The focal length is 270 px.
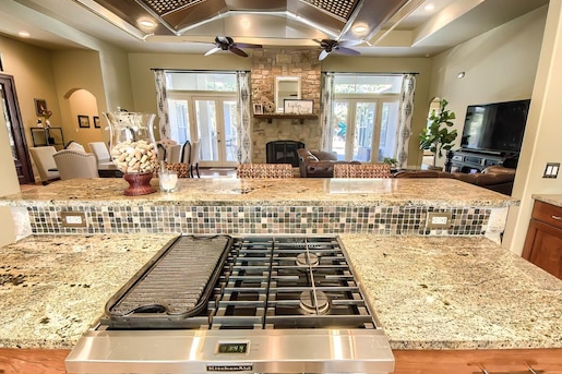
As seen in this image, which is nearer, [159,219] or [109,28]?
[159,219]

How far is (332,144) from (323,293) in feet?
20.9

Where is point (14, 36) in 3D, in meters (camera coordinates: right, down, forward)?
(-4.67, -2.66, 5.03)

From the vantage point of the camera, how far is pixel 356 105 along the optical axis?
265 inches

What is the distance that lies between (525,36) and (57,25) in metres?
7.14

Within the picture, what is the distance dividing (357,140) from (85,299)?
6.84 metres

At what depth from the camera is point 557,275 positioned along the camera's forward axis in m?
1.72

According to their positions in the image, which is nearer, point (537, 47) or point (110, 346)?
point (110, 346)

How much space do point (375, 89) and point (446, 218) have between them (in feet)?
20.9

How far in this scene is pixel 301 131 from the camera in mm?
6501

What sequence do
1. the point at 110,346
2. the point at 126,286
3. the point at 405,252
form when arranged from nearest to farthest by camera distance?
the point at 110,346 → the point at 126,286 → the point at 405,252

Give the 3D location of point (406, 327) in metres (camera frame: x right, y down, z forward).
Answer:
(0.30, 0.33, 0.63)

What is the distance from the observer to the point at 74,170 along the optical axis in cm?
397

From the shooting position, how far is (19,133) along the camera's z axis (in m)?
5.33

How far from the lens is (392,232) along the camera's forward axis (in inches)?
45.3

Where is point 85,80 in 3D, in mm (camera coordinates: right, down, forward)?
(-3982, -2202, 5787)

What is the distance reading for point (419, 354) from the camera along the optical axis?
25.3 inches

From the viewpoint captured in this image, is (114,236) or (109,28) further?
(109,28)

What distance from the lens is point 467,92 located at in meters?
4.87

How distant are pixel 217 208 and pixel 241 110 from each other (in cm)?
579

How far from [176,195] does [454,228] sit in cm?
122

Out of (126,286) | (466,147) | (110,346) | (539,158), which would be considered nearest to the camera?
(110,346)

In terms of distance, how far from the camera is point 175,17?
107 cm
